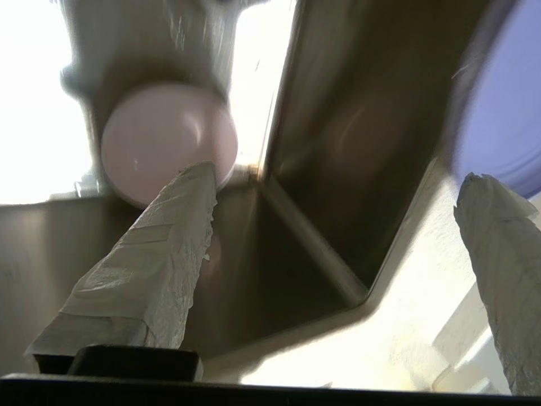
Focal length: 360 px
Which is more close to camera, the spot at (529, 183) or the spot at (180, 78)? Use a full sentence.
Between the spot at (180, 78) and the spot at (529, 183), the nearer to the camera turns out to be the spot at (529, 183).

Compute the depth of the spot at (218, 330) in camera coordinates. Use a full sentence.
Along the camera's viewing axis, the spot at (218, 330) is 30.7 cm out.

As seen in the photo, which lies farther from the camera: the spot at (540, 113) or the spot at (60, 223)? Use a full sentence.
Of the pair the spot at (540, 113) and the spot at (60, 223), the one farther out is the spot at (60, 223).

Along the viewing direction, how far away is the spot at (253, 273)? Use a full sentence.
From the viewpoint of this photo, the spot at (253, 273) is 35.6 cm away.

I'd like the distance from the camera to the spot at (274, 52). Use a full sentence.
The spot at (274, 52) appears at a camera distance of 35.8 cm.

